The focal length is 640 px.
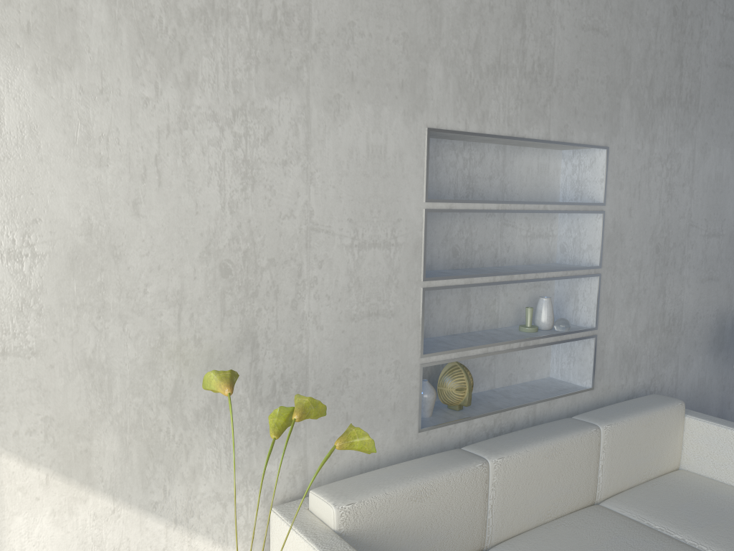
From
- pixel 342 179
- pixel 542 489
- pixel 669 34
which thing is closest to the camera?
pixel 342 179

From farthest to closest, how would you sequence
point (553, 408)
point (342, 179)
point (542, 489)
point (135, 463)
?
point (553, 408) > point (542, 489) > point (342, 179) > point (135, 463)

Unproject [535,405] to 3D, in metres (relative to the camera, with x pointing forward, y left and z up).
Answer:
(2.43, -0.64, -0.50)

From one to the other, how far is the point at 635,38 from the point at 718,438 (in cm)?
162

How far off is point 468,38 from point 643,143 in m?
1.04

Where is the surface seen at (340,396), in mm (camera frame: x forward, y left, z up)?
(1904, 78, -362)

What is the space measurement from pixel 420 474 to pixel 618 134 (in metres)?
1.59

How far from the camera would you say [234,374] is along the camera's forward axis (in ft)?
4.85

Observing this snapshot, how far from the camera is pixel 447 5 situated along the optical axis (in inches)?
77.8

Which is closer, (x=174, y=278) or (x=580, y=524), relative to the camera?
(x=174, y=278)

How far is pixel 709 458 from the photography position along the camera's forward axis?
8.37 ft

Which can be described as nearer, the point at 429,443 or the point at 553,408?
the point at 429,443

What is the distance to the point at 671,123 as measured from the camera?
9.00 feet

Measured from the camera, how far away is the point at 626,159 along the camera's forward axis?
2590 millimetres

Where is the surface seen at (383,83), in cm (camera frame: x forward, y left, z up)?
(187, -5, 56)

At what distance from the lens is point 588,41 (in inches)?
93.5

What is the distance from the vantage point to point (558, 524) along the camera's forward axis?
2139 mm

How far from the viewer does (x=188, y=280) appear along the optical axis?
1599 mm

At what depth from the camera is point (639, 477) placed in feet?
8.06

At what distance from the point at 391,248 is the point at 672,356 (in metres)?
1.74

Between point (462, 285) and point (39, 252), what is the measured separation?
128 centimetres

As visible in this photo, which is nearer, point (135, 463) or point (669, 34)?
point (135, 463)

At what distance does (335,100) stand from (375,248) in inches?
17.6
